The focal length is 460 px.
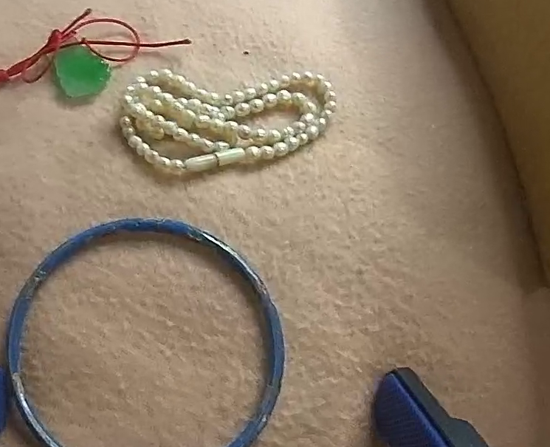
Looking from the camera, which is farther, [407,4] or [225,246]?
[407,4]

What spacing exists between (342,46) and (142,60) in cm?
7.5

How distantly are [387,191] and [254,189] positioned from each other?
4.2 cm

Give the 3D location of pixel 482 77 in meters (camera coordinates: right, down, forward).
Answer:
(0.090, -0.061, 0.172)

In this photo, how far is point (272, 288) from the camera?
0.119 m

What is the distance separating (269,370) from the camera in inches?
4.34

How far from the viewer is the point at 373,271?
127 millimetres

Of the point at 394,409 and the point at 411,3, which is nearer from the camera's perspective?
the point at 394,409

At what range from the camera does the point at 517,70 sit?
14.2 cm

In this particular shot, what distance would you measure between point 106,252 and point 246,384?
0.051 metres

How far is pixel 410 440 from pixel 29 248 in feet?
0.360

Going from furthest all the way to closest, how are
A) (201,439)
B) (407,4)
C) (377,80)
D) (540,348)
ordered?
(407,4) → (377,80) → (540,348) → (201,439)

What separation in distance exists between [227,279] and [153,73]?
0.073 metres

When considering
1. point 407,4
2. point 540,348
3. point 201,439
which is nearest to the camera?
point 201,439

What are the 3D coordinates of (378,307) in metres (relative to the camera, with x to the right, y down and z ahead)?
(0.029, 0.023, 0.122)

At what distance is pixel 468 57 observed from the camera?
17.7 centimetres

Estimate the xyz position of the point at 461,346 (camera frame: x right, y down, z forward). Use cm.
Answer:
(5.6, 3.5, 12.2)

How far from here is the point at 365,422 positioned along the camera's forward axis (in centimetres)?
10.9

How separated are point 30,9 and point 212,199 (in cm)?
11.6

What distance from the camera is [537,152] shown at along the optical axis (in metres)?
0.136

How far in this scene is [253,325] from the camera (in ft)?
0.375

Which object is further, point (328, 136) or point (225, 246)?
point (328, 136)

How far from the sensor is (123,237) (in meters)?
0.117
